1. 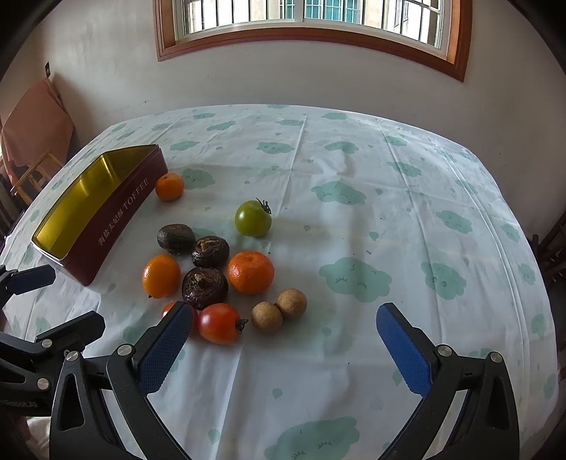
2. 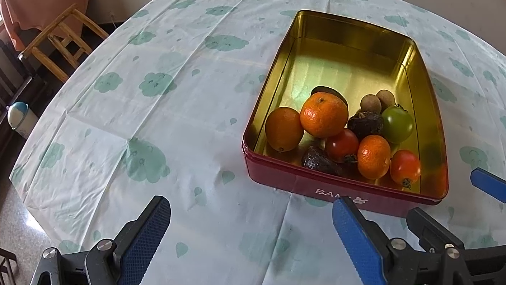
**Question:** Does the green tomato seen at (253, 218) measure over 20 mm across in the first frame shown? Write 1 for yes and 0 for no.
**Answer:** 1

